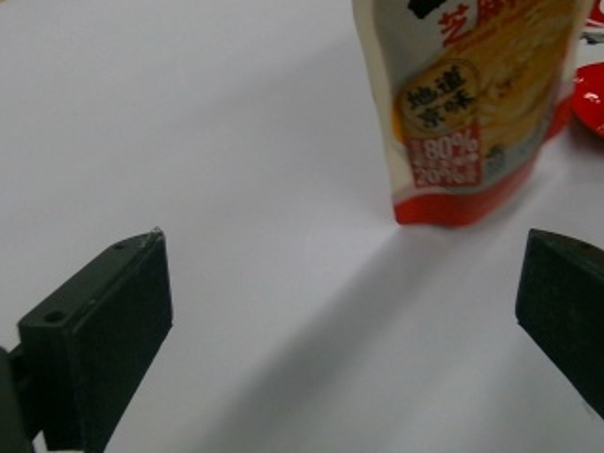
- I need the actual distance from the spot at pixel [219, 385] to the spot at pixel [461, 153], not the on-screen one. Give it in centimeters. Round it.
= 12
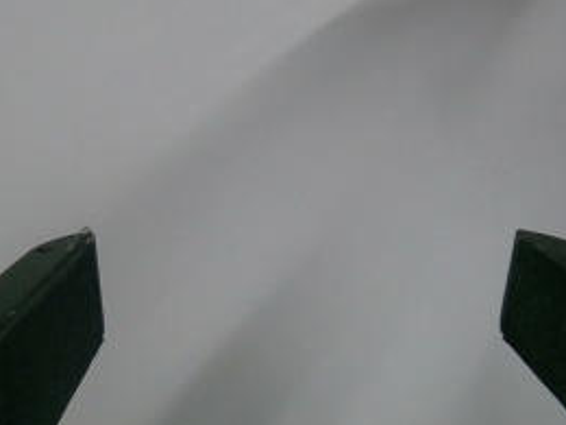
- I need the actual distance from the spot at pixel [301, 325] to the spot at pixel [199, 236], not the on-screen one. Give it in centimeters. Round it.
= 5
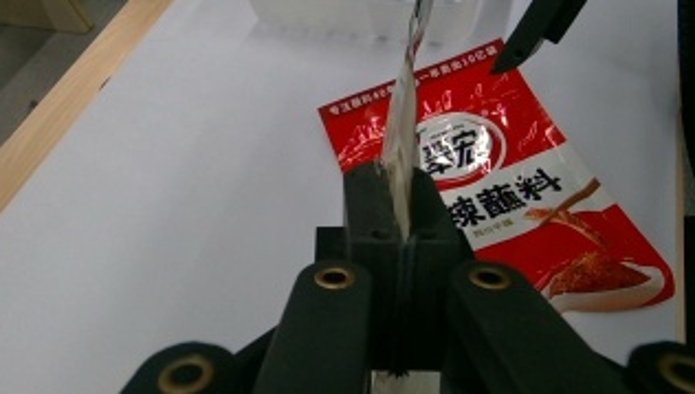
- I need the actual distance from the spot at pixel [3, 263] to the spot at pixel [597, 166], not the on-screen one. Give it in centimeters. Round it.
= 45
